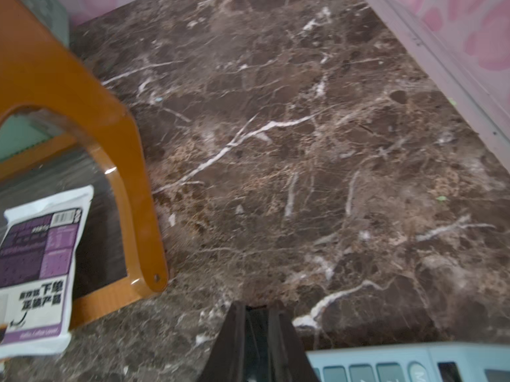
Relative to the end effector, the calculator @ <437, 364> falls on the right.
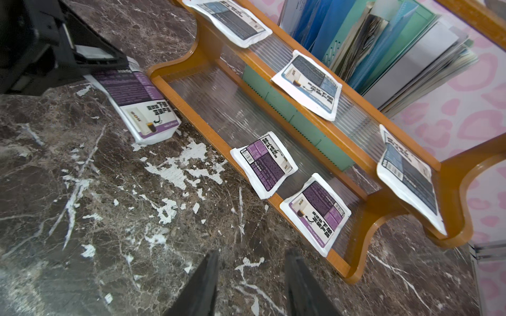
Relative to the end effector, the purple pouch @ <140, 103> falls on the left.
